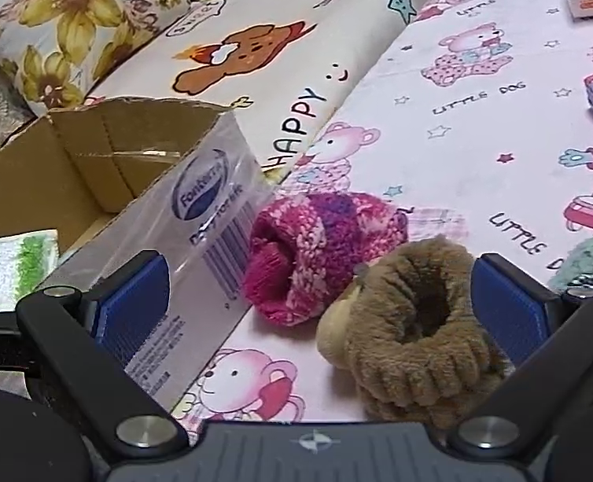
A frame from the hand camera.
pixel of the magenta-and-purple knitted sock: (314, 252)
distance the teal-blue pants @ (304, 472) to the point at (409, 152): Not in the image.
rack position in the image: Can't see any rack.
greater camera distance (the point at (90, 81), the open brown cardboard box @ (134, 141)): The point at (90, 81).
distance camera to the point at (250, 4): 114 centimeters.
